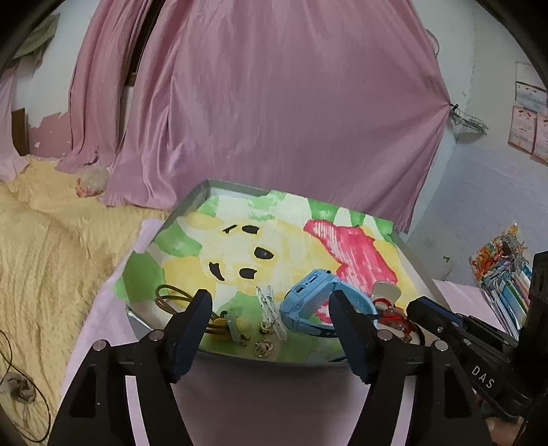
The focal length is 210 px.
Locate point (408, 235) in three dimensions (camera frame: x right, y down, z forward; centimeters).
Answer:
(99.1, -2.6, 128.6)

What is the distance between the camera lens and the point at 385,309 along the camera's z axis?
171mm

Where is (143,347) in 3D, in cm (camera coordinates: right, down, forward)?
(-5.0, 4.2, 6.4)

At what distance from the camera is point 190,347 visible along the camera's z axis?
0.260ft

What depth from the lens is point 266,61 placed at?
0.647m

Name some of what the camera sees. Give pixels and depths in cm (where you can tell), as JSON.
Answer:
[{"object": "yellow-bead hair tie", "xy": [223, 325]}, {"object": "yellow bedspread", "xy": [44, 247]}, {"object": "clear clip", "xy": [270, 307]}, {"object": "shallow tray", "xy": [196, 195], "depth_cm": 27.3}, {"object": "blue smartwatch", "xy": [308, 305], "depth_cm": 15.5}]

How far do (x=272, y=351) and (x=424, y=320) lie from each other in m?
0.127

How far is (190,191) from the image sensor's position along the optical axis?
10.07 inches

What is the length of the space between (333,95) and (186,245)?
0.916 m

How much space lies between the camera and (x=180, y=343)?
71 mm

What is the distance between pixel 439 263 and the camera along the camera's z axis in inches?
39.29

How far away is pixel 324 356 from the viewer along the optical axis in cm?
15.4

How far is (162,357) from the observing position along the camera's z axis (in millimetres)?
65

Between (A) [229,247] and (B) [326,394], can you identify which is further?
(A) [229,247]

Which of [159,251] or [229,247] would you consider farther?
[229,247]

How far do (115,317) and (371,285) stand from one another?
0.289m

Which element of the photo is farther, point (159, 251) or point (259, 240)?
point (259, 240)

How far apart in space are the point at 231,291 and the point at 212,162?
750 mm
